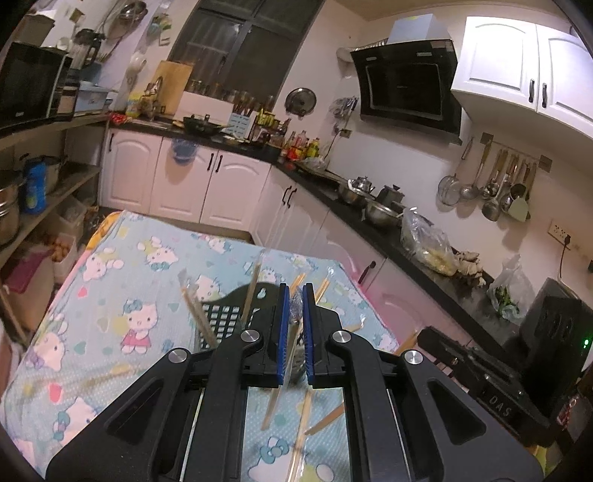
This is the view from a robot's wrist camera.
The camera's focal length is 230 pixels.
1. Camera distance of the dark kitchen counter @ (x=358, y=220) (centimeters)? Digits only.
82.7
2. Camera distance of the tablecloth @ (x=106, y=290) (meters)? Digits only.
0.321
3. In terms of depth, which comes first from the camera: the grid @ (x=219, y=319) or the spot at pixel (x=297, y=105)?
grid @ (x=219, y=319)
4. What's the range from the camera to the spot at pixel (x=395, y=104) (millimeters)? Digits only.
1215
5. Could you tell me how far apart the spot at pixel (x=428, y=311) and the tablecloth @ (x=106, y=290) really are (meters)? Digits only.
0.772
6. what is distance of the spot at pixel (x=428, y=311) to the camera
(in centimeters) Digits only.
55.4
